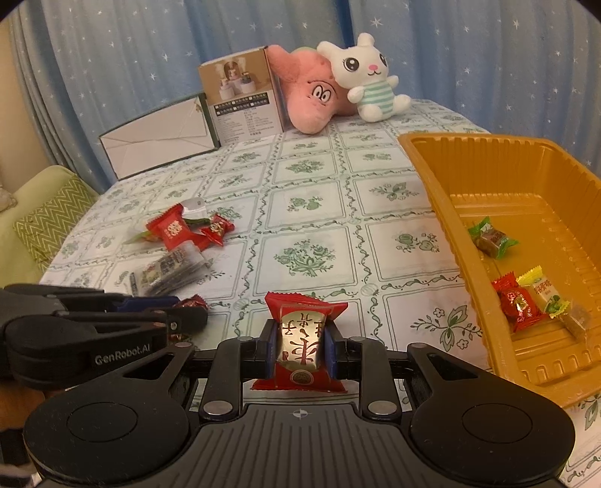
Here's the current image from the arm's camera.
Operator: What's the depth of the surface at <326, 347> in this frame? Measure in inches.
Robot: 4.5 inches.
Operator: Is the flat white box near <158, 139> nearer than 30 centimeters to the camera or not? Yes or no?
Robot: No.
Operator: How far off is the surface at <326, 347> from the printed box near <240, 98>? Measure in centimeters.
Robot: 50.5 centimeters.
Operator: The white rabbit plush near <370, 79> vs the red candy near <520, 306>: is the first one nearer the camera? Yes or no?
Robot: No.
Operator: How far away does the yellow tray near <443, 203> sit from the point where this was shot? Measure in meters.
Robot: 0.160 meters.
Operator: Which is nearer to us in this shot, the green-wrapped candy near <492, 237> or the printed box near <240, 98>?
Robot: The green-wrapped candy.
